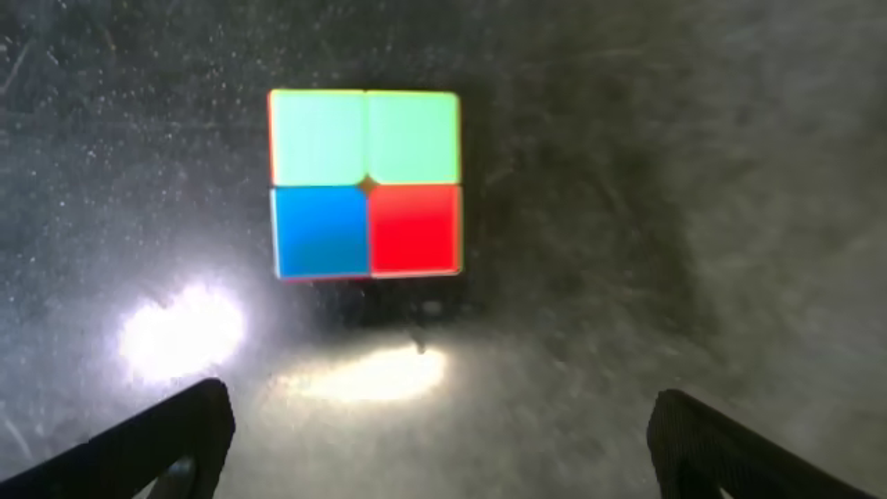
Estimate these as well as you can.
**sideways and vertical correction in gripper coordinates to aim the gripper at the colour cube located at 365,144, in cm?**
2.2 to the left, 4.2 up

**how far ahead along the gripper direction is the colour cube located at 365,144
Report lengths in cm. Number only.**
4.8

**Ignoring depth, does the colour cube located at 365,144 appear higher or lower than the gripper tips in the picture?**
higher

